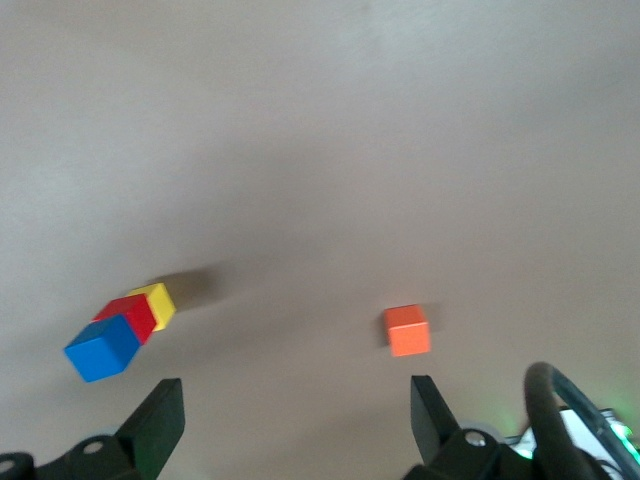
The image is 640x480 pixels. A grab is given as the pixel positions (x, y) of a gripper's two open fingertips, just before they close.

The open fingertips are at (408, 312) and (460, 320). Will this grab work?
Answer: No

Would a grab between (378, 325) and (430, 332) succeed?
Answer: Yes

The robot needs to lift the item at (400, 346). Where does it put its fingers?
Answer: [[380, 331], [429, 323]]

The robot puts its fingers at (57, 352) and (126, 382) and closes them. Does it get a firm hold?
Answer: No

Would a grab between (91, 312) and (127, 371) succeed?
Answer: Yes

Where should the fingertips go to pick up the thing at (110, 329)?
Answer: [[77, 322], [135, 364]]

